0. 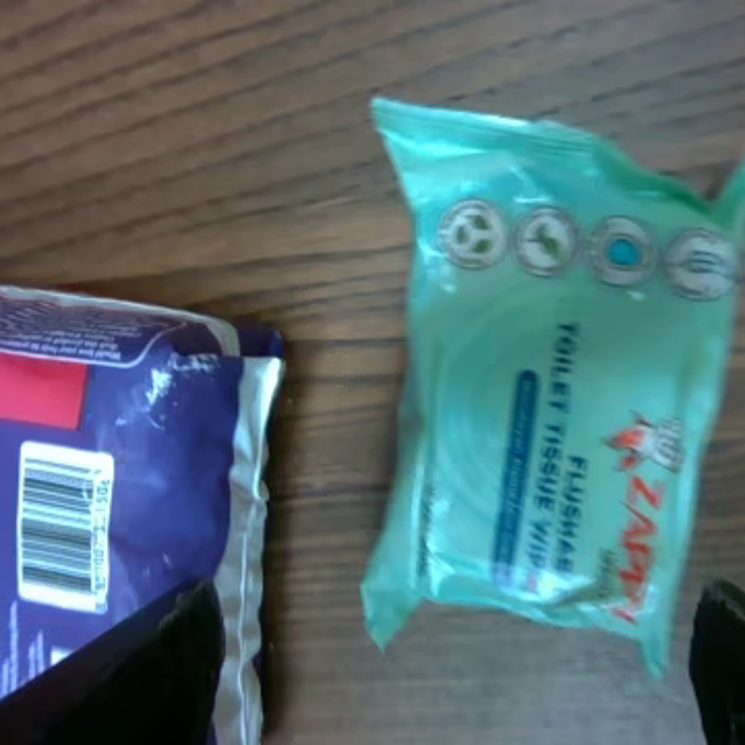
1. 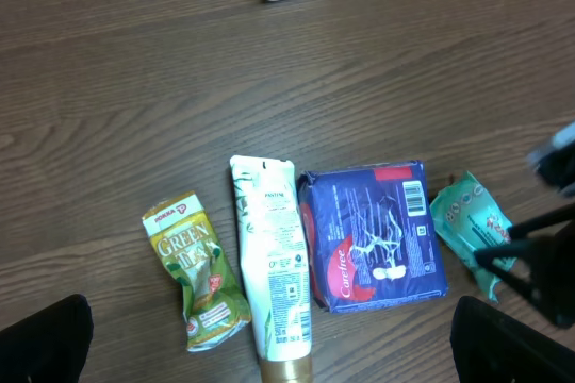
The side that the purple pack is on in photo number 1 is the right.
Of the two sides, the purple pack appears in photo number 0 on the left.
